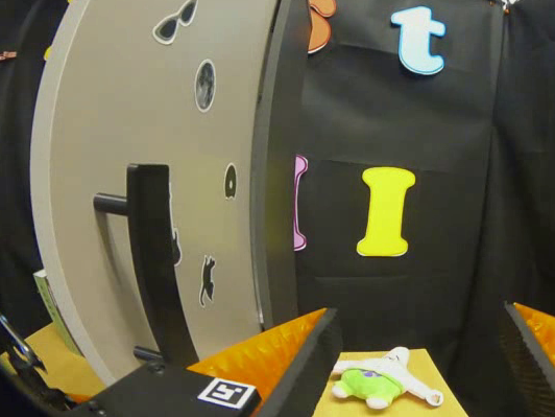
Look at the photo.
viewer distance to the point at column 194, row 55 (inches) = 8
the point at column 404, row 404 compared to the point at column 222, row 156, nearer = point at column 222, row 156
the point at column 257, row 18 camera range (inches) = 13
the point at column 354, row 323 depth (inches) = 40
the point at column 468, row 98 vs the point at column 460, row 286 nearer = point at column 468, row 98
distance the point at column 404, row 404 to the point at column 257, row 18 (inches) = 33
